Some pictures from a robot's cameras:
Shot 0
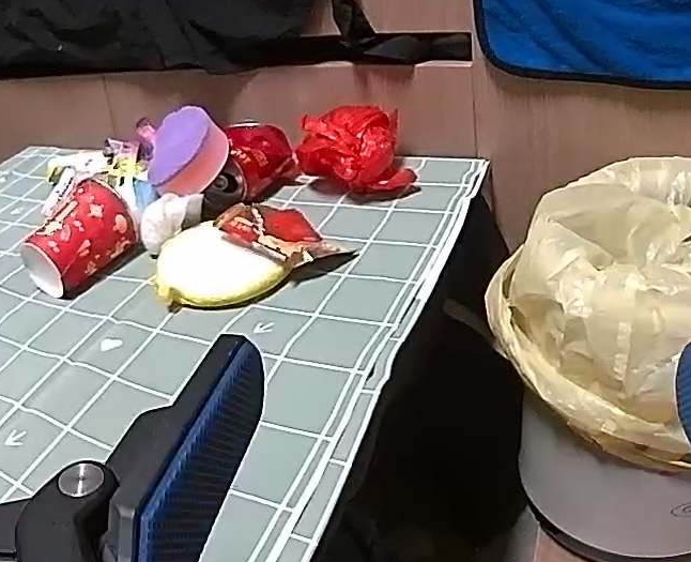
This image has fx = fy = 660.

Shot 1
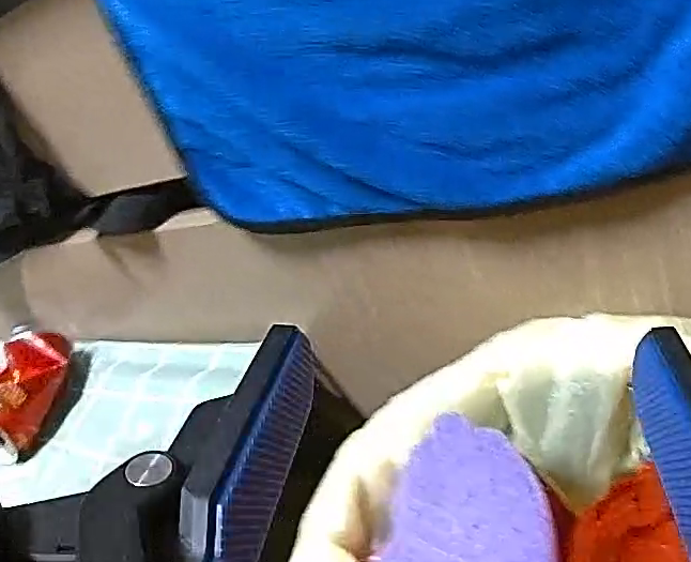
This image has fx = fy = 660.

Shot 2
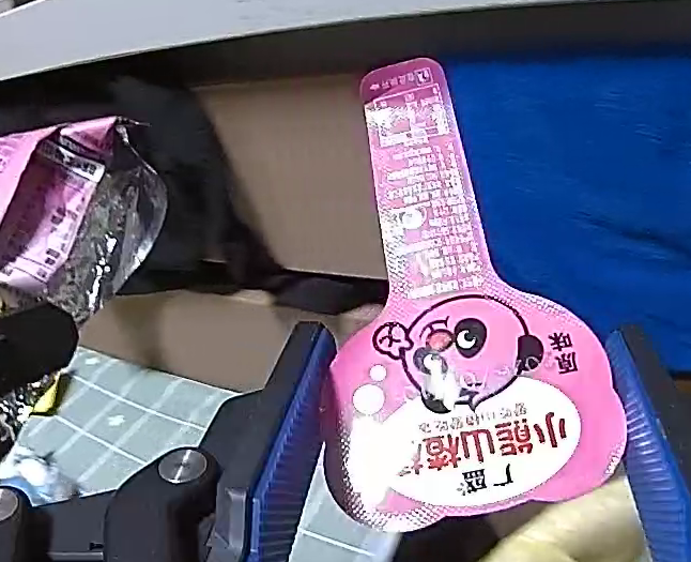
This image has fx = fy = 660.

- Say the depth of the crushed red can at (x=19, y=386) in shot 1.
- 423 millimetres.
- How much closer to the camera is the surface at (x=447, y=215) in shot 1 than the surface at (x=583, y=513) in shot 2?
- 49 millimetres.
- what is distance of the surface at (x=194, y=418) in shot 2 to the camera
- 511 millimetres.
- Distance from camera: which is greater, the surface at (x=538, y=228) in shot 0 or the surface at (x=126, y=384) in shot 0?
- The surface at (x=538, y=228) in shot 0.
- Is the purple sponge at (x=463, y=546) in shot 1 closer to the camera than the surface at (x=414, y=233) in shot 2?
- No.
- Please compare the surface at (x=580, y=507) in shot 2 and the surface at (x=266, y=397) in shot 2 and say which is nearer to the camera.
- The surface at (x=266, y=397) in shot 2.
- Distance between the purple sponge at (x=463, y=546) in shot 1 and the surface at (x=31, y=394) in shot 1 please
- 331 millimetres.
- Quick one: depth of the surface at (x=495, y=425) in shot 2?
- 105 millimetres.
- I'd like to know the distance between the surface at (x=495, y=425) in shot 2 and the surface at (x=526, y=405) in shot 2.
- 6 millimetres.
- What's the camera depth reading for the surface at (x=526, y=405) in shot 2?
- 104 millimetres.
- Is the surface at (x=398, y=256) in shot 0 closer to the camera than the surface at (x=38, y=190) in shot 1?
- No.
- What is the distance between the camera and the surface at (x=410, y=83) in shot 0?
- 581 millimetres.
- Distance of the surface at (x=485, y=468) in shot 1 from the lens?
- 249 millimetres.
